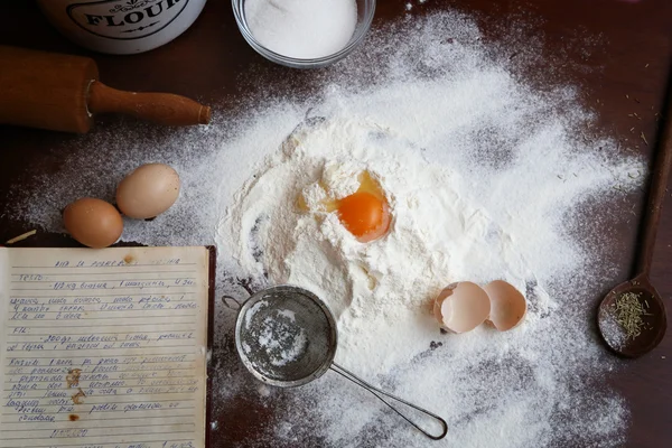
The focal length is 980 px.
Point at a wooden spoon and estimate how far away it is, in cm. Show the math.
Pixel: (642, 266)
Edges: (626, 355), (671, 93)
Span in pixels = sqrt((671 - 626)^2 + (355 - 93)^2) = 266 px
Physical span: about 23.9 cm
Distance = focal length * physical span / span in pixels = 980 * 23.9 / 266 = 88.1 cm
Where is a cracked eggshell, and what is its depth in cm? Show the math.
Pixel: (462, 307)
Edges: (435, 315), (488, 298)
Span in pixels = sqrt((488 - 435)^2 + (315 - 298)^2) = 56 px
Physical span: about 4.9 cm
Distance = focal length * physical span / span in pixels = 980 * 4.9 / 56 = 85.8 cm
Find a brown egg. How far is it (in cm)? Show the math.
Pixel: (148, 190)
Edges: (119, 207), (177, 175)
Span in pixels = sqrt((177 - 119)^2 + (207 - 175)^2) = 66 px
Physical span: about 5.7 cm
Distance = focal length * physical span / span in pixels = 980 * 5.7 / 66 = 84.6 cm
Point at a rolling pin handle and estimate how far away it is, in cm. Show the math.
Pixel: (148, 105)
Edges: (89, 96), (210, 117)
Span in pixels = sqrt((210 - 89)^2 + (117 - 96)^2) = 123 px
Physical span: about 10.5 cm
Distance = focal length * physical span / span in pixels = 980 * 10.5 / 123 = 83.7 cm
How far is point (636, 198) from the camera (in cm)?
89.4
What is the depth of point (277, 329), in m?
0.854
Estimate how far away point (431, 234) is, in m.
0.867
